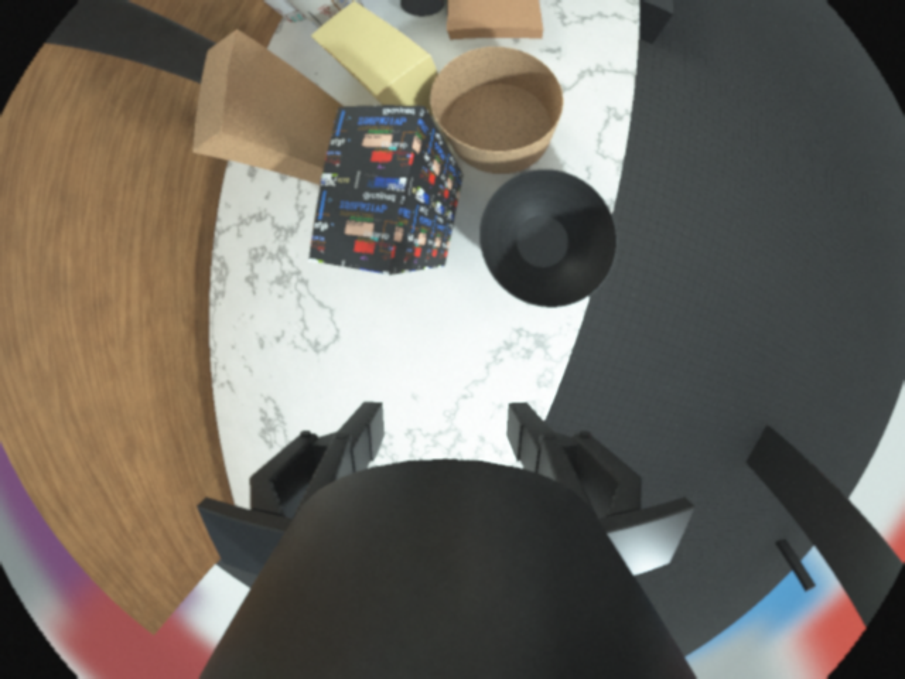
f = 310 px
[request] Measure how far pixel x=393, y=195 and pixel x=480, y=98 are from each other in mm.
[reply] 217
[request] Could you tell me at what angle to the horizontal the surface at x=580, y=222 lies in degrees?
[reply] 48
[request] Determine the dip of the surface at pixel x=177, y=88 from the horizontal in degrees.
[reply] 90
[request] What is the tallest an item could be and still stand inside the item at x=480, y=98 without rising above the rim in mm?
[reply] 69
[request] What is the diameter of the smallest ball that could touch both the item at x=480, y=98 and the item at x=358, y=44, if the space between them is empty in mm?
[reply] 6
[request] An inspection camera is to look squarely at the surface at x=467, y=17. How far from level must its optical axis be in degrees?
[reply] 90
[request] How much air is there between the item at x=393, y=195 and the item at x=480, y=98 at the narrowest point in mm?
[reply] 11
